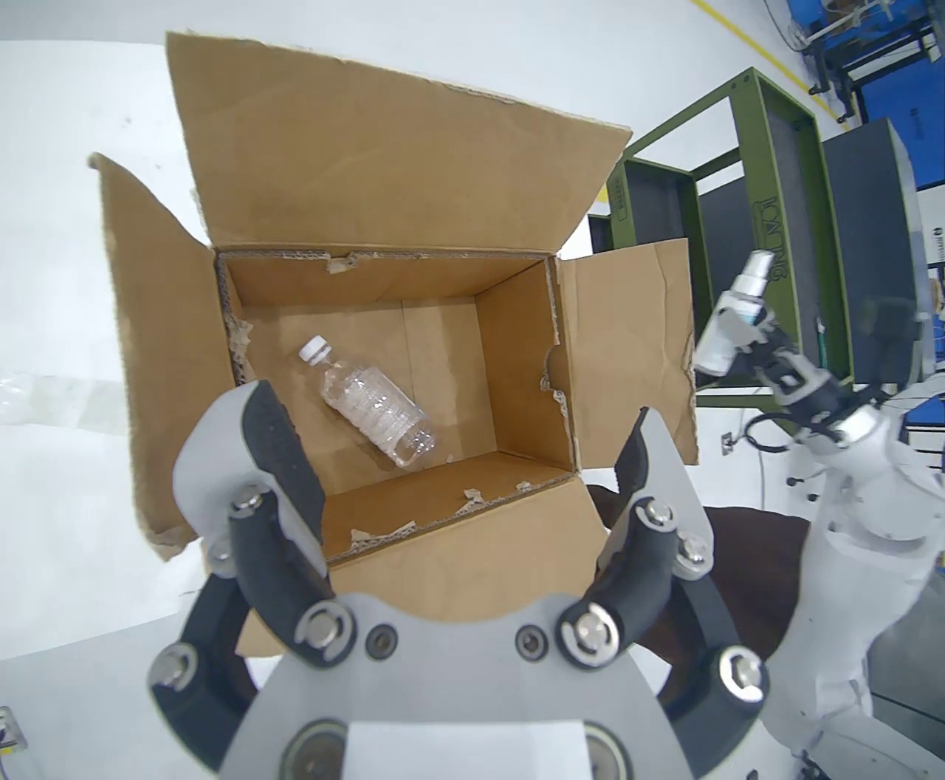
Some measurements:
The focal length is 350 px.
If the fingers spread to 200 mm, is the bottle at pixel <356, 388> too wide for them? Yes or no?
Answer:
No
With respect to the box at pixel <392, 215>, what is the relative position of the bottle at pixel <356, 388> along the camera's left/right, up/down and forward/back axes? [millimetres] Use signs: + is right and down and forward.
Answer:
-66, +127, +137
